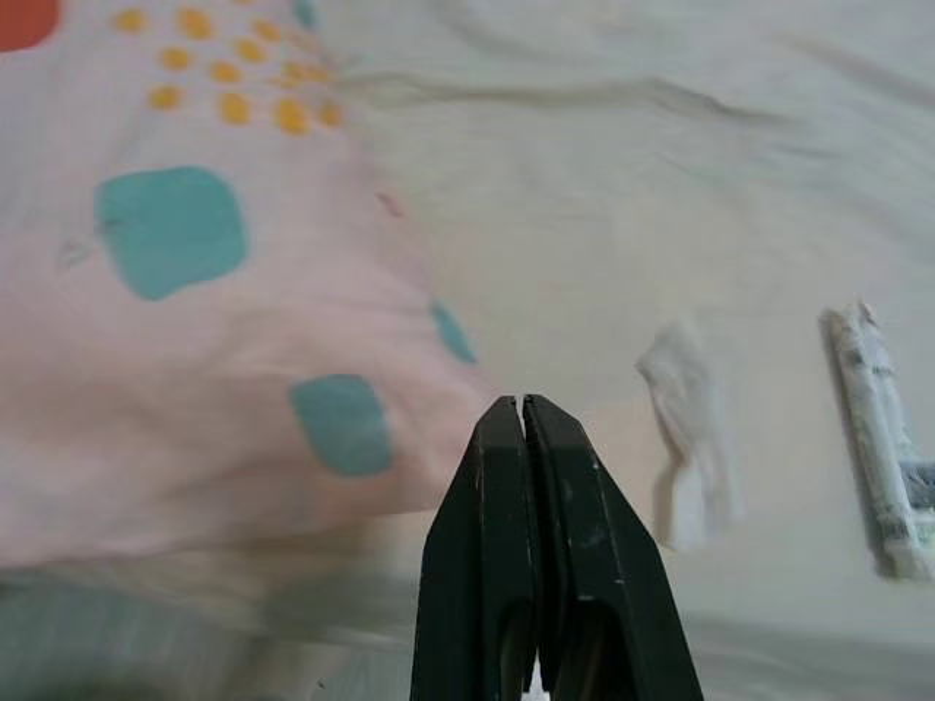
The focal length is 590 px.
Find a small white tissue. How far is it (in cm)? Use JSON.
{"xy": [706, 504], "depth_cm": 30.3}
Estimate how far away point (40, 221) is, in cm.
18.7
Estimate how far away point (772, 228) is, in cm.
38.0
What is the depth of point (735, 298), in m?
0.35
